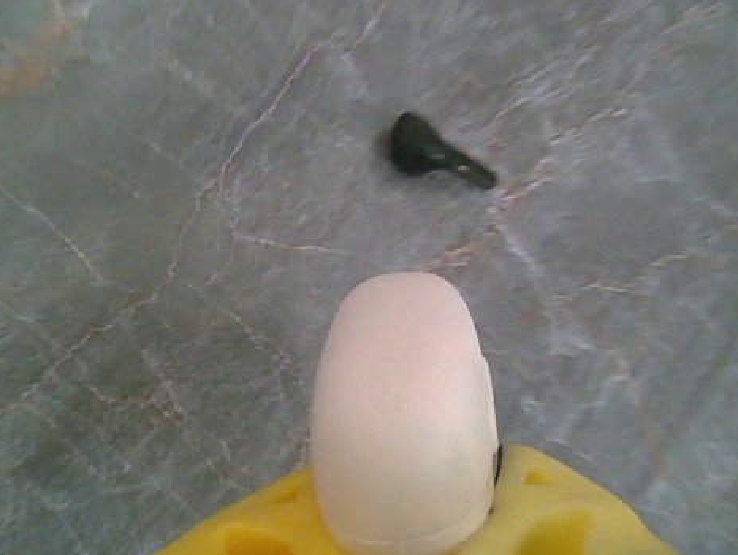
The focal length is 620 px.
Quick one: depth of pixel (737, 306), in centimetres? It's roughly 20.2 centimetres from the lens.
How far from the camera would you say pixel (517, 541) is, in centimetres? It's 6.6 centimetres away.
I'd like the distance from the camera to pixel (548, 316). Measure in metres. Somewhere near 0.174 metres.
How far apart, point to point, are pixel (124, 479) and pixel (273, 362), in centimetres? I get 3.9 centimetres.
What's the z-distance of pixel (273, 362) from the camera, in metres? Approximately 0.145 metres.
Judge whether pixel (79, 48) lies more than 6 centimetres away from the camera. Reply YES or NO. YES
